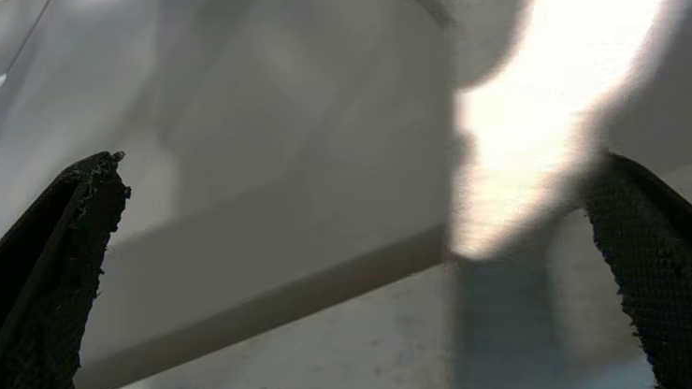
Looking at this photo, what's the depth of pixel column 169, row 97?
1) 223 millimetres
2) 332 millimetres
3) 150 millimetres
2
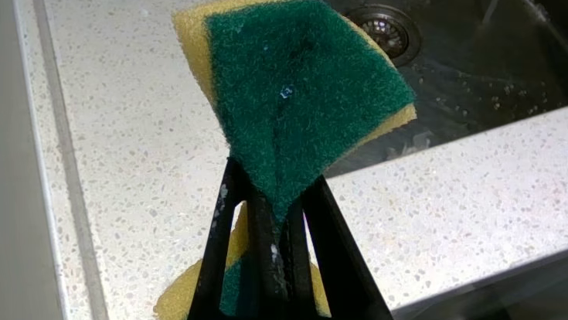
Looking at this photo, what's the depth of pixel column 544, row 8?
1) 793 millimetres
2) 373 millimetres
1
